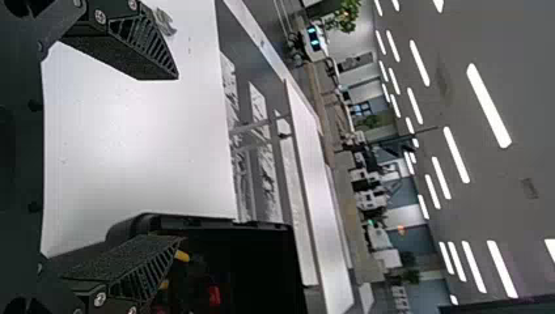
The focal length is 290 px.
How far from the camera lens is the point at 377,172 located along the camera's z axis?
982.6 cm

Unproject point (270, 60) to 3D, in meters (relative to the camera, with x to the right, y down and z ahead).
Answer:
(-0.172, -1.402, 4.190)

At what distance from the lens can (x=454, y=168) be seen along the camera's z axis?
19.983ft

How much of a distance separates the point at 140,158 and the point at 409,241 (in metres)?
11.449

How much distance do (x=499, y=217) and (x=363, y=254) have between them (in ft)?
9.356

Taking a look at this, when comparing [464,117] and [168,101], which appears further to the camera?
[464,117]

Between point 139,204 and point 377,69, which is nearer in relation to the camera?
point 139,204

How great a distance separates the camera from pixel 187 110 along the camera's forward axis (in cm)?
58.8

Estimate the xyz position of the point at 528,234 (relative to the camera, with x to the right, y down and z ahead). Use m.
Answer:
(3.272, 1.054, 3.750)

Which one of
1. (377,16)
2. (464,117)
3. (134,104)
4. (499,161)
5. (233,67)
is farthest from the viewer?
(377,16)

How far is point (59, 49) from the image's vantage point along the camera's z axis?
36.1 cm

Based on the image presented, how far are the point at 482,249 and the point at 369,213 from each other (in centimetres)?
365.2

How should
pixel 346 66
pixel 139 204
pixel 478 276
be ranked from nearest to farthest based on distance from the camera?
1. pixel 139 204
2. pixel 478 276
3. pixel 346 66

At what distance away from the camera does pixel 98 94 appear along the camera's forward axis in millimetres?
396

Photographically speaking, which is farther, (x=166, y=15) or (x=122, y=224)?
(x=166, y=15)

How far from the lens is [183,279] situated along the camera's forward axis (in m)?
0.432

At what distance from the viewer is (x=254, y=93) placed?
10.415ft

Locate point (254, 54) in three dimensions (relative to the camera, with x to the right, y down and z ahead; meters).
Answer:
(-0.343, -1.273, 3.559)

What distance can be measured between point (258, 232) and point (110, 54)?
37.6 centimetres

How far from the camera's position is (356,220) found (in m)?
6.820

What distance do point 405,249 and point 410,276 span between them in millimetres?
1070

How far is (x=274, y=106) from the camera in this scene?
148.88 inches

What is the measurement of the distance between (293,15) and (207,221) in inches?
302.09
